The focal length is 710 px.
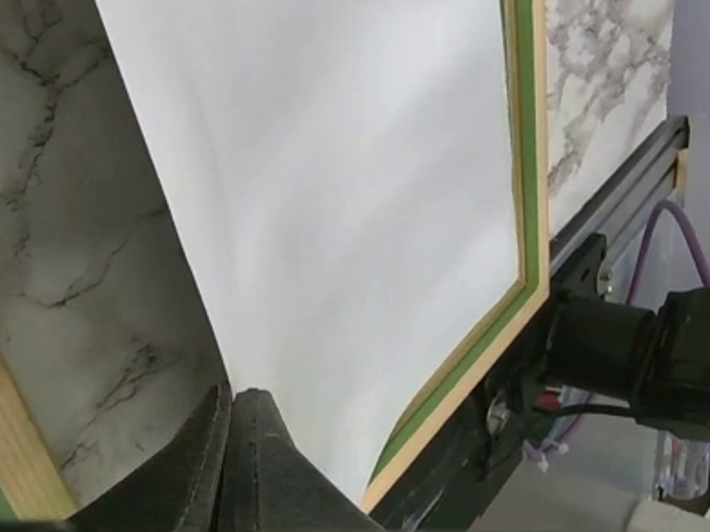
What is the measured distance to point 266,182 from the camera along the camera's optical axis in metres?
0.25

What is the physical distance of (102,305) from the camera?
0.21m

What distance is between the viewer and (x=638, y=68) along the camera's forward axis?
583mm

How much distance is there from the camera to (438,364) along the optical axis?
1.237ft

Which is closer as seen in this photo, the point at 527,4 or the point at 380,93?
the point at 380,93

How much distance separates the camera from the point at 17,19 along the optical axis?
0.17 metres

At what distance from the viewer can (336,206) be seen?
0.938ft

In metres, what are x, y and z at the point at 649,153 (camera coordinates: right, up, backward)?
(0.247, 0.094, -0.643)

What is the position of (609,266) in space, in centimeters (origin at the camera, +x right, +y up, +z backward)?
(20.0, -0.1, -59.2)

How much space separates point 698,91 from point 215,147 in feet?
1.92

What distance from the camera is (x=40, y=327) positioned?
0.19 m

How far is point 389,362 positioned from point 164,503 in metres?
0.26

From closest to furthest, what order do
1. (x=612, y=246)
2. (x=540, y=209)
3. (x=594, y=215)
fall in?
(x=540, y=209), (x=594, y=215), (x=612, y=246)

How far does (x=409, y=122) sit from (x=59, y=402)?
196 mm

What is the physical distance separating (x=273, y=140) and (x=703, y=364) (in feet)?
0.98

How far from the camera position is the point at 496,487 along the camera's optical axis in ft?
1.62

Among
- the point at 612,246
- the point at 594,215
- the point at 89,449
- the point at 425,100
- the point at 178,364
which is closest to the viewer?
the point at 89,449

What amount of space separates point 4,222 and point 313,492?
0.433 feet

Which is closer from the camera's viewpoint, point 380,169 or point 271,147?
point 271,147

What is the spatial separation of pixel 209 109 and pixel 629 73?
0.44 meters

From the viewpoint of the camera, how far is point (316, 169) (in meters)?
0.27

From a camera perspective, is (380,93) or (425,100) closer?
(380,93)

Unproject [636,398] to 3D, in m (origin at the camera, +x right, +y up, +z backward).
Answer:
(0.171, -0.082, -0.452)
